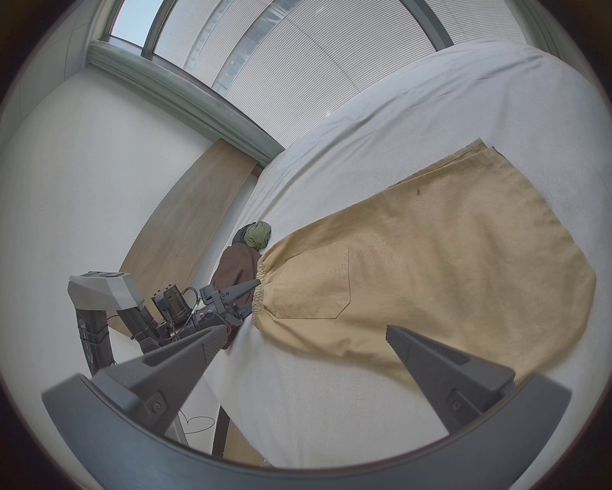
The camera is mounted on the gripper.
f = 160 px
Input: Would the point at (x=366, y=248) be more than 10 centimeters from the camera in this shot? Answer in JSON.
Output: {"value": true}
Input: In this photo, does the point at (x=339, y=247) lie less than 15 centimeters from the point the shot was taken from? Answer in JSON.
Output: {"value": false}
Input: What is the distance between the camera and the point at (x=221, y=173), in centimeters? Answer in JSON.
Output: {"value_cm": 109.9}
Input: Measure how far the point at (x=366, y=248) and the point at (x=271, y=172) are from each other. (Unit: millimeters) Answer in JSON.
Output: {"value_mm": 1016}
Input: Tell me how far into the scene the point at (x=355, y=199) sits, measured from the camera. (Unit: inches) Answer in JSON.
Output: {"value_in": 12.3}
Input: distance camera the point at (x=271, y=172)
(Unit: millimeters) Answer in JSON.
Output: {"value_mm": 1062}
